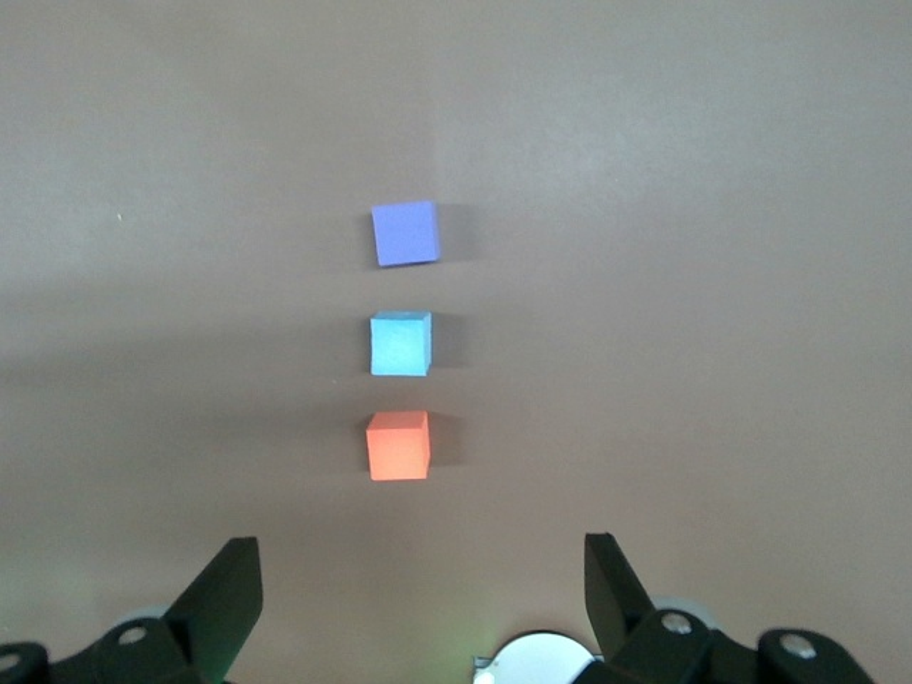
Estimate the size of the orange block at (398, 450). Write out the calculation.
True size ~ 7.7 cm
Edges: (397, 413), (399, 480)
Apparent size = sqrt((399 - 397)**2 + (480 - 413)**2) = 67 px
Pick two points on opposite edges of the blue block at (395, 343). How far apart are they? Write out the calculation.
True size ~ 6.2 cm
Edges: (372, 343), (431, 343)
Apparent size = 431 - 372 = 59 px
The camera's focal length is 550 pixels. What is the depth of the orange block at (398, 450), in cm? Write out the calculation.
Depth = focal length * true size / apparent size = 550 * 7.7 / 67 = 63.2 cm
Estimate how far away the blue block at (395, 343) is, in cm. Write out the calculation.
Depth = focal length * true size / apparent size = 550 * 6.2 / 59 = 57.8 cm
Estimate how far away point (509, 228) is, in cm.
61.3
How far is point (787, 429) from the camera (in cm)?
64.7
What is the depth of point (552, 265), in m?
0.62
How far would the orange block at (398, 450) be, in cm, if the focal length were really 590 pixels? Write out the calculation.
Depth = focal length * true size / apparent size = 590 * 7.7 / 67 = 67.8 cm
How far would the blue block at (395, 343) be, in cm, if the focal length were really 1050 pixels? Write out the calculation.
Depth = focal length * true size / apparent size = 1050 * 6.2 / 59 = 110.3 cm
